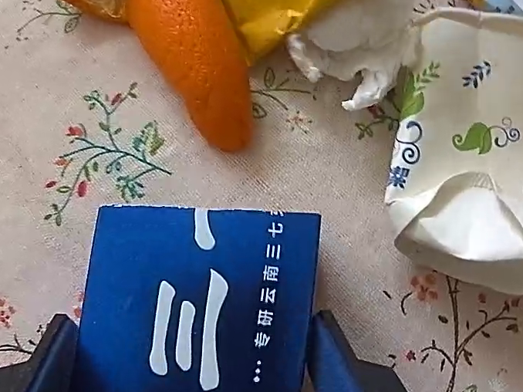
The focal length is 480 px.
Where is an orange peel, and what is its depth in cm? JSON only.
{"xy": [187, 36], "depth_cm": 15.1}
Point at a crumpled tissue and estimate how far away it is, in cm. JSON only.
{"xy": [357, 44], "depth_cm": 14.3}
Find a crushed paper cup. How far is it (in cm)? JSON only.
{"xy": [511, 152], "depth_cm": 12.3}
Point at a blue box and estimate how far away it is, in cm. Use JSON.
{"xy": [195, 391], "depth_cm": 10.7}
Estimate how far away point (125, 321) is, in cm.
11.4
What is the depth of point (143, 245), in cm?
11.9
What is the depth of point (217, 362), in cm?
10.8
